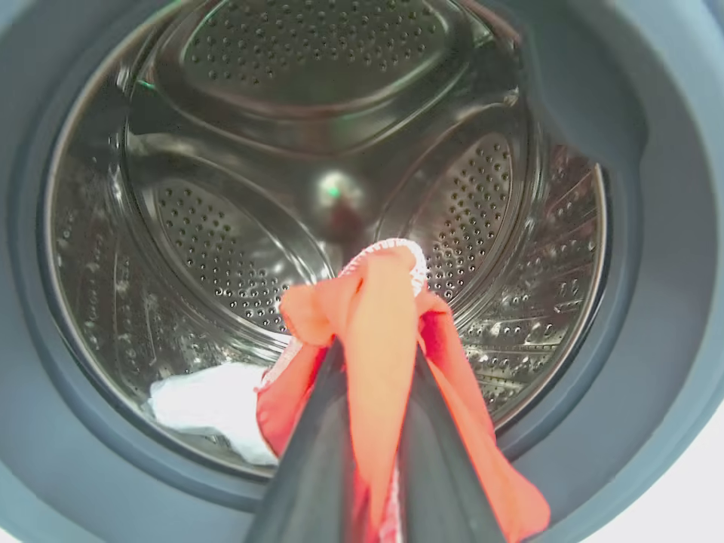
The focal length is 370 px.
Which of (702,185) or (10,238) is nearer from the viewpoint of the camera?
(702,185)

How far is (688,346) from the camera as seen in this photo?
0.143 meters

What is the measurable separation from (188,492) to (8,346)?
131 millimetres

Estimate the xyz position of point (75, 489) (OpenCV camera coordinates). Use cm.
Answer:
(-14.6, 11.0, 17.7)

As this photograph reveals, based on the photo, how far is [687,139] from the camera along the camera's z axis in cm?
11.2

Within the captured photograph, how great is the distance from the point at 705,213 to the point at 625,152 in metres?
0.034

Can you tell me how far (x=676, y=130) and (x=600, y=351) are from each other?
0.113 meters

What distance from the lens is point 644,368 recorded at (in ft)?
0.512

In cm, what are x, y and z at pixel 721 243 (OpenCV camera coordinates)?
(13.1, -1.1, 12.5)

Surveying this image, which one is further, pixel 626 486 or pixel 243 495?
pixel 243 495

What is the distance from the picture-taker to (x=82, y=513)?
173 mm

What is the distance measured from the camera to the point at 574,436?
18.4 centimetres

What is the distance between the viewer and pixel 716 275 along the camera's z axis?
5.11 inches

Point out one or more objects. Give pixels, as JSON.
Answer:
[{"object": "drum", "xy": [313, 112]}]

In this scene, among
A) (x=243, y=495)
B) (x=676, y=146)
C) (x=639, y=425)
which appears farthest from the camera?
(x=243, y=495)

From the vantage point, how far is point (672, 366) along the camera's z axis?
14.8 cm

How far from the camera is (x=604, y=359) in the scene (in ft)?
0.583

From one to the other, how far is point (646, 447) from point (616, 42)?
0.166 m
